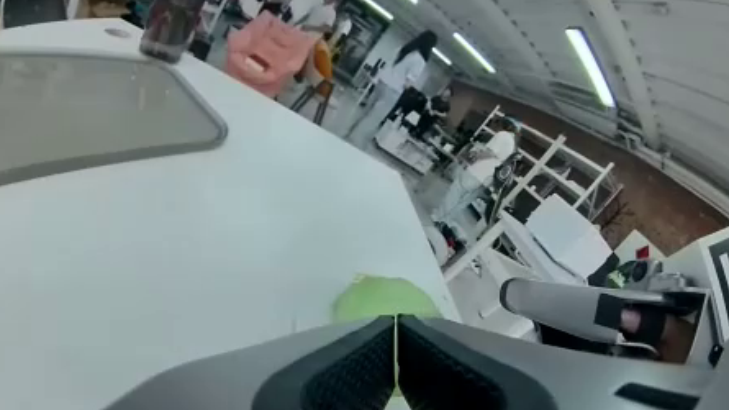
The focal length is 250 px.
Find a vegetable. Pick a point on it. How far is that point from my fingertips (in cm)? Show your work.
Where the fingertips would meet: pixel (413, 305), depth ≈ 11.0 cm
Vegetable: pixel (384, 296), depth ≈ 17.7 cm
Forward = object depth - fingertip depth = 17.7 - 11.0 = 6.7 cm
Right of the fingertips ≈ -1.7 cm
Down from the fingertips ≈ 2.5 cm
Straight-line distance = sqrt(forward^2 + right^2 + down^2) = sqrt(6.7^2 + (-1.7)^2 + 2.5^2) = 7.4 cm
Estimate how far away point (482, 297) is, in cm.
210.0
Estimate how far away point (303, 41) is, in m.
2.11
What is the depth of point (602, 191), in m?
3.04
